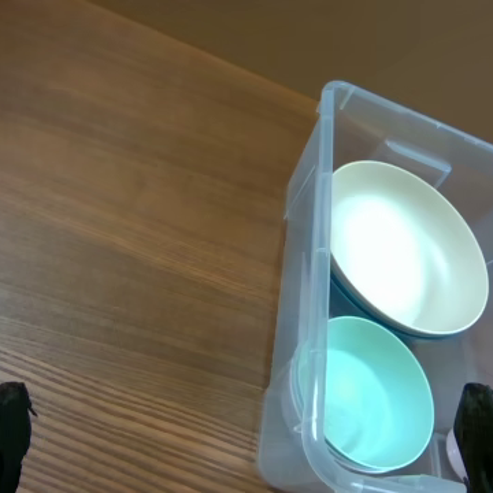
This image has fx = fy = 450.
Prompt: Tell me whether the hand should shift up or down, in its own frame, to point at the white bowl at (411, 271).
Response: It's down.

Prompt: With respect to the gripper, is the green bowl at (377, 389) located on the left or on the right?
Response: The answer is right.

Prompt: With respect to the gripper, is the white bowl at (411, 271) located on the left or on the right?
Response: Right, that's it.

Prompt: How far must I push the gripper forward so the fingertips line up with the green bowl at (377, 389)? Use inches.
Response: I'd say 9.0 inches.

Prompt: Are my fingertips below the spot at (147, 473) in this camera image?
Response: No.

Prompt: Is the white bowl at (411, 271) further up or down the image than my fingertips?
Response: In the image, the white bowl at (411, 271) appears further up.

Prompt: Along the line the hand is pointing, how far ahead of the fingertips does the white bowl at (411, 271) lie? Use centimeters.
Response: Looks like 36.6 centimeters.

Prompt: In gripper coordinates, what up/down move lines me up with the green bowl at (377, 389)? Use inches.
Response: Move the gripper 8.5 inches down.

